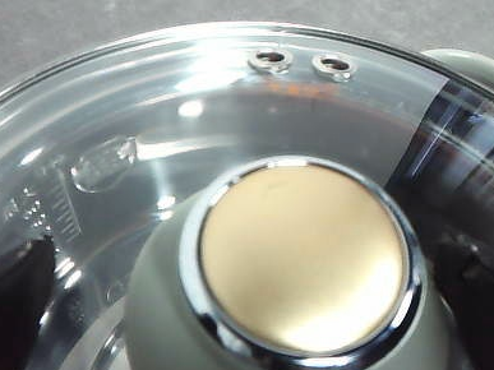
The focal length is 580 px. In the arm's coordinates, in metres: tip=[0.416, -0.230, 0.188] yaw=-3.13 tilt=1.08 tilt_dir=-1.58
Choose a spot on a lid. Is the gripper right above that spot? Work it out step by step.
Lid: at (148, 119)
Spot straight below the gripper: (246, 250)
Offset right in the picture ~ -0.032 m
Offset up in the picture ~ 0.067 m
Picture right, in the arm's axes = (cos(yaw), sin(yaw)) = (cos(-3.13), sin(-3.13)) = (-1.000, -0.012)
Picture up, in the arm's axes = (-sin(yaw), cos(yaw)) = (0.012, -1.000)
Move = offset right * picture right + offset up * picture up = -0.032 * (-1.000, -0.012) + 0.067 * (0.012, -1.000) = (0.033, -0.067) m
Goal = tip + move = (0.416, -0.230) + (0.033, -0.067) = (0.449, -0.297) m
Length of the move = sqrt(0.033**2 + (-0.067)**2) = 0.075 m
Lined up (within 0.02 m)? 0.075 >= 0.02, so no
